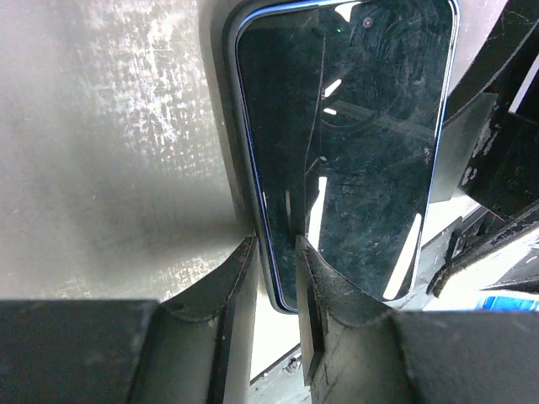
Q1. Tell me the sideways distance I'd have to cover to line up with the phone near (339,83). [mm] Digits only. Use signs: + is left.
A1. -24

